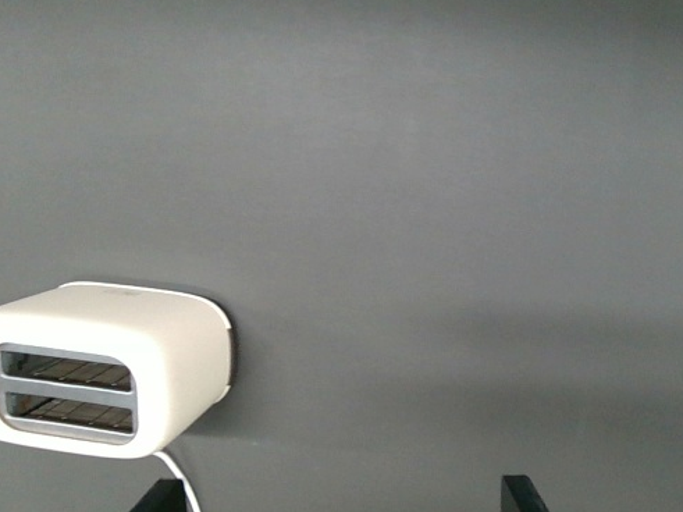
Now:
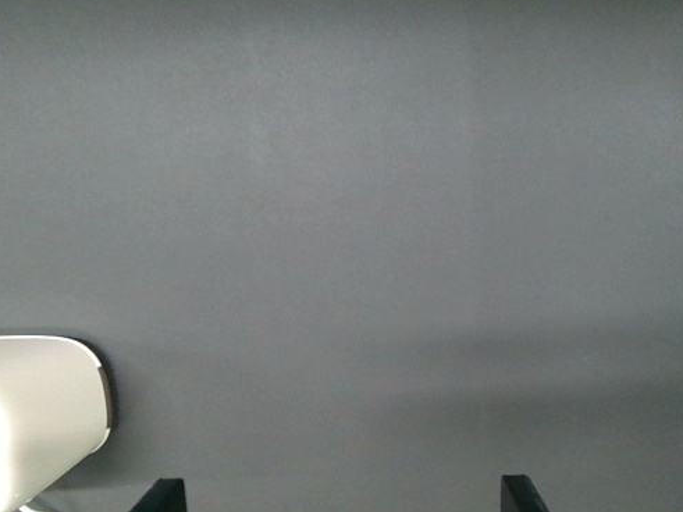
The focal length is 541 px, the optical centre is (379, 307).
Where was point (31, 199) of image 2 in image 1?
[187, 164]
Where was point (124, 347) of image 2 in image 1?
[251, 312]
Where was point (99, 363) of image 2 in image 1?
[229, 325]
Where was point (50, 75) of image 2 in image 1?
[222, 50]
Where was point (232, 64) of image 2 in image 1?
[397, 58]
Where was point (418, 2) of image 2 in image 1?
[592, 15]
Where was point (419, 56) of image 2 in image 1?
[583, 70]
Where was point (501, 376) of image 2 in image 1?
[607, 393]
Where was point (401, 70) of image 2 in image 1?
[562, 82]
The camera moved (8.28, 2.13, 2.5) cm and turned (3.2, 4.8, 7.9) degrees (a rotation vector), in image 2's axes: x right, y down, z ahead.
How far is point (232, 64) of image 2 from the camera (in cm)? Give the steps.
Same point in image 1: (397, 58)
Lens distortion: small
With the camera's turn undone = (397, 58) rotated by (-3.2, -4.8, -7.9) degrees = (320, 96)
Parallax in x = 320 − 232 = 88 px
Pixels from centre = 320 − 379 = -59 px
Depth = (focal length × move right − pixels from centre × move ahead) / parallax = (541 × 8.28 − (-59) × 2.5) / 88 = (4479.48 − (-147.5)) / 88 = 4626.98 / 88 = 52.6 cm
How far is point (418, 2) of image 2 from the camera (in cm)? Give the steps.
Same point in image 1: (592, 15)
Lens distortion: small
With the camera's turn undone = (592, 15) rotated by (-3.2, -4.8, -7.9) degrees = (499, 38)
Parallax in x = 499 − 418 = 81 px
Pixels from centre = 499 − 379 = 120 px
Depth = (focal length × move right − pixels from centre × move ahead) / parallax = (541 × 8.28 − 120 × 2.5) / 81 = (4479.48 − 300) / 81 = 4179.48 / 81 = 51.6 cm
